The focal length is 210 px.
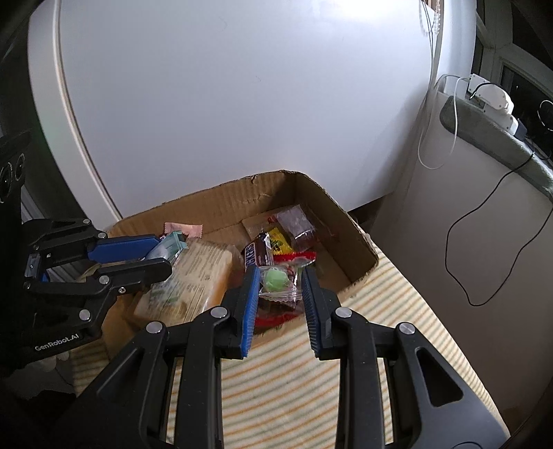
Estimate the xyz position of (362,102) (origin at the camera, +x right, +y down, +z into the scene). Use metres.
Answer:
(0.138, -0.188, 0.292)

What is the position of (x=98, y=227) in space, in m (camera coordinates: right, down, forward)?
(-0.237, 0.012, 0.208)

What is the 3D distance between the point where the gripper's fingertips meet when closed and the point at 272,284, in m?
0.007

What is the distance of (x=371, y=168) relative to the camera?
41.9 centimetres

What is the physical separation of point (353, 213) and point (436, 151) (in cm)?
33.4

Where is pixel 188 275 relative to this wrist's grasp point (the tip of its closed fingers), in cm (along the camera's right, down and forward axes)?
(-8.5, 1.8, 5.3)

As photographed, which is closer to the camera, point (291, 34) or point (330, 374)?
point (330, 374)

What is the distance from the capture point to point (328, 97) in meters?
0.26

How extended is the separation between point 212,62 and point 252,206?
187 mm

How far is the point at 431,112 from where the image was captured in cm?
34.4

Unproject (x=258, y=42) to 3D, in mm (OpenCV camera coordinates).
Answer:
(-21, -190, 172)

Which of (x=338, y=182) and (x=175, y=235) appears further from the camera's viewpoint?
(x=338, y=182)

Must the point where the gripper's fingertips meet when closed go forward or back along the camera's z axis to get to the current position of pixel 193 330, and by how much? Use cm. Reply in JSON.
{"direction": "back", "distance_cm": 6.5}

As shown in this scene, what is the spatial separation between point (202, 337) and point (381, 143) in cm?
43.9

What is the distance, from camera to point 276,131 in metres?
0.27

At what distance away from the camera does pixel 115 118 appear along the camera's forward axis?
154mm

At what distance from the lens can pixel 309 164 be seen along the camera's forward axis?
13.16 inches

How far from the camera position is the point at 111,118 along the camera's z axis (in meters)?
0.15

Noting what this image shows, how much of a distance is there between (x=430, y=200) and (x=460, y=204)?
88mm

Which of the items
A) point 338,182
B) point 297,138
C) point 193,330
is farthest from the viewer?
point 338,182

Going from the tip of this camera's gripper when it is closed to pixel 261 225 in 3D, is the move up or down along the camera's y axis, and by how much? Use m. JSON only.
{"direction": "up", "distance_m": 0.027}

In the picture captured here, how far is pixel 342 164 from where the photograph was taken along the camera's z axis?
1.220ft

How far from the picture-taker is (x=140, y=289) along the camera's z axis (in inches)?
4.26

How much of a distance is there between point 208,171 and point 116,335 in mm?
219

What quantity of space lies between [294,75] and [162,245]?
0.23 meters

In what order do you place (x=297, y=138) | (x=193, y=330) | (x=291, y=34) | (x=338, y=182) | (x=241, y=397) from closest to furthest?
1. (x=193, y=330)
2. (x=241, y=397)
3. (x=291, y=34)
4. (x=297, y=138)
5. (x=338, y=182)

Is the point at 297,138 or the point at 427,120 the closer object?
the point at 297,138
